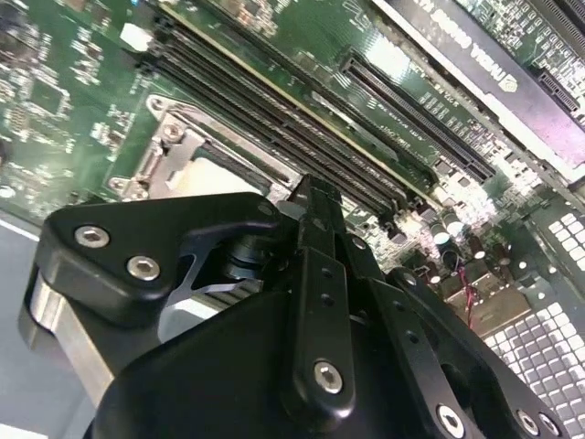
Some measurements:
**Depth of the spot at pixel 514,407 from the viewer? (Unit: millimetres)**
81 mm

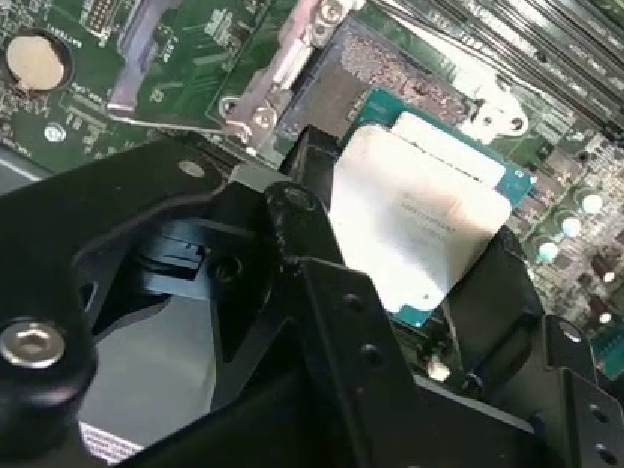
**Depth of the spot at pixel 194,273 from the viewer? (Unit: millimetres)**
109 mm

